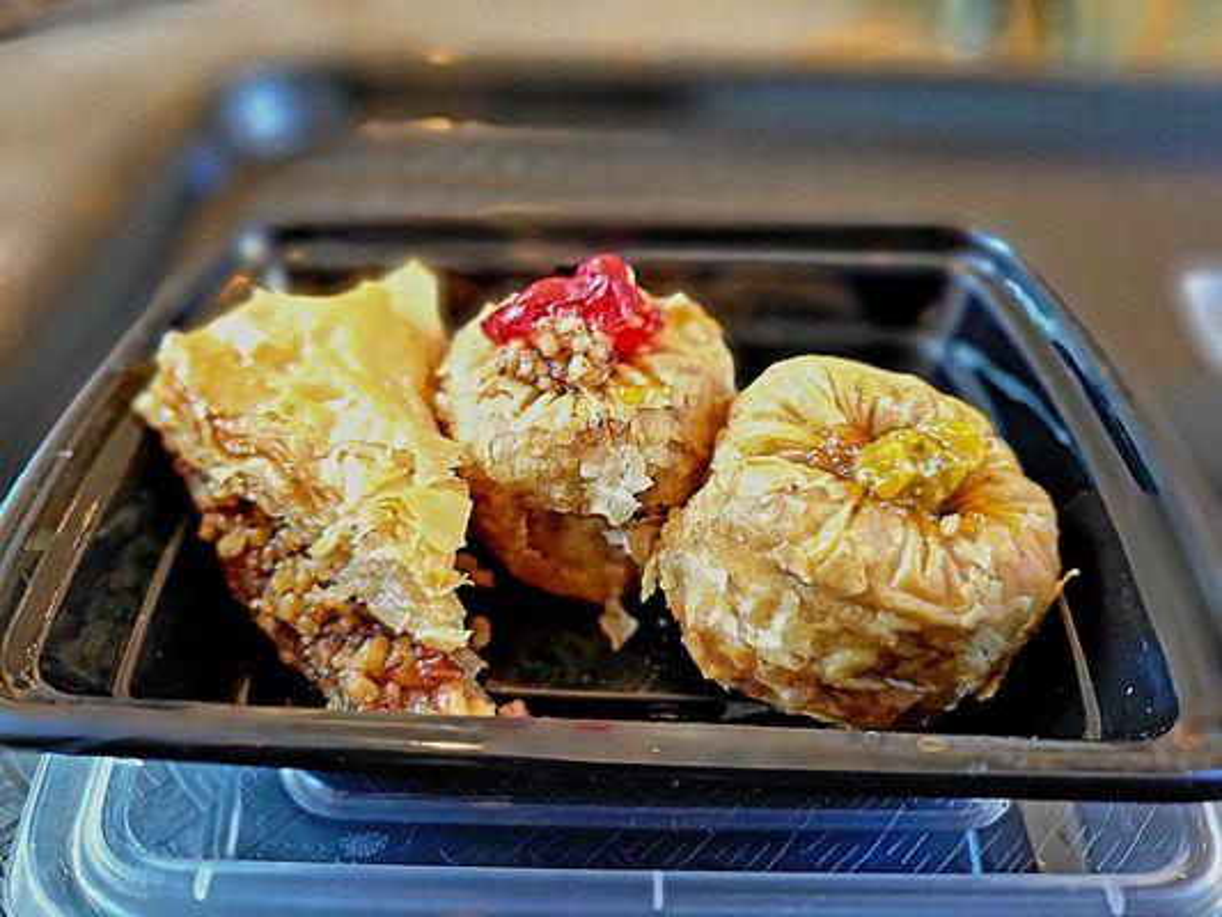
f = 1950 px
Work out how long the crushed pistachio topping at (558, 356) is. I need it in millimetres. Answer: Roughly 17 millimetres.
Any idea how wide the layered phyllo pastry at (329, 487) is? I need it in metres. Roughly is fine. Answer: About 0.04 metres across.
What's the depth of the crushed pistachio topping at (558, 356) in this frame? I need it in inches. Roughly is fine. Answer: That's 11 inches.
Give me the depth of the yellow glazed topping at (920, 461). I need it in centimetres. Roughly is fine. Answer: Maybe 26 centimetres.
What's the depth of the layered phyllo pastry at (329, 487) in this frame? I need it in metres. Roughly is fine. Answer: I'd estimate 0.27 metres.
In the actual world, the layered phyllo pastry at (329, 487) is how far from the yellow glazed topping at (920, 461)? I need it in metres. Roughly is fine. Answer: Best guess: 0.08 metres.
